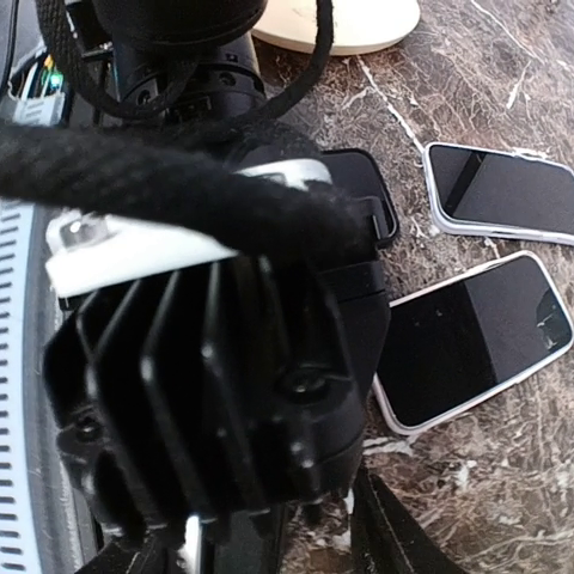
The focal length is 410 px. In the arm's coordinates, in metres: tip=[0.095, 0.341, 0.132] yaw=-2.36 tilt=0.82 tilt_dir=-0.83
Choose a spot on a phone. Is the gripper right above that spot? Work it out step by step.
Phone: at (469, 335)
Going straight down, the gripper lands at: (262, 466)
Offset right in the image ≈ 0.123 m
Offset up in the image ≈ 0.069 m
Image right, in the arm's axes = (cos(yaw), sin(yaw)) = (cos(-2.36), sin(-2.36)) = (-0.710, -0.704)
Image up, in the arm's axes = (-sin(yaw), cos(yaw)) = (0.704, -0.710)
Move = offset right × image right + offset up × image up = 0.123 × (-0.710, -0.704) + 0.069 × (0.704, -0.710) = (-0.039, -0.136) m
Target = tip + move = (0.095, 0.341) + (-0.039, -0.136) = (0.056, 0.205) m
Length of the move = √((-0.039)² + (-0.136)²) = 0.141 m
Lined up (within 0.02 m)? 0.141 ≥ 0.02, so no
